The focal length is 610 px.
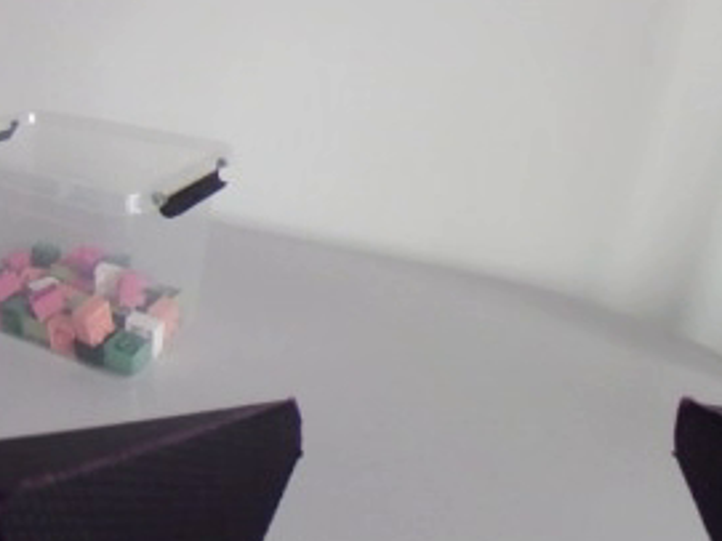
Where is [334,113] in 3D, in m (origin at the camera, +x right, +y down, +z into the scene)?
(-0.040, -0.210, 0.800)

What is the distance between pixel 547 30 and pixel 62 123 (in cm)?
59.6

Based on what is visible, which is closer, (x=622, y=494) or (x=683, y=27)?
(x=622, y=494)

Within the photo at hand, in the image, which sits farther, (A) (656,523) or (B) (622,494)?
(B) (622,494)

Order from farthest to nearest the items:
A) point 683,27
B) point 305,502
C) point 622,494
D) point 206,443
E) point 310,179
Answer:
point 310,179, point 683,27, point 622,494, point 305,502, point 206,443

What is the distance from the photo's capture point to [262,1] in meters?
0.758

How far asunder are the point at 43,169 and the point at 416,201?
1.607 ft

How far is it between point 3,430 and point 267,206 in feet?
1.722

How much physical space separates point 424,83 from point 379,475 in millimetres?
514

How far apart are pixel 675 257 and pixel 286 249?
552mm

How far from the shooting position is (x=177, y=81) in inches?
32.30

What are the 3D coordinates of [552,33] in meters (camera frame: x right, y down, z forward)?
(0.236, -0.307, 0.707)

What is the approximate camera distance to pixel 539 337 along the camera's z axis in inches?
27.03

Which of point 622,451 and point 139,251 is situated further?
point 622,451

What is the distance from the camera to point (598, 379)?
613 millimetres

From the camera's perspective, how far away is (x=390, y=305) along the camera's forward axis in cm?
71.4

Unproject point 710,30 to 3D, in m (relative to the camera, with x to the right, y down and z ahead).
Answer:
(0.448, -0.324, 0.660)

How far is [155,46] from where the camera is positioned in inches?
31.76

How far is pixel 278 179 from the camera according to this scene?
85.0 centimetres

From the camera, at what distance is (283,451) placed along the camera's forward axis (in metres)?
0.098

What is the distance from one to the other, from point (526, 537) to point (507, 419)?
0.146 metres

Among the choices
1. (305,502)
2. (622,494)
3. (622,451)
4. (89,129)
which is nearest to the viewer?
(305,502)

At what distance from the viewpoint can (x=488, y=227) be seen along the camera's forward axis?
823mm
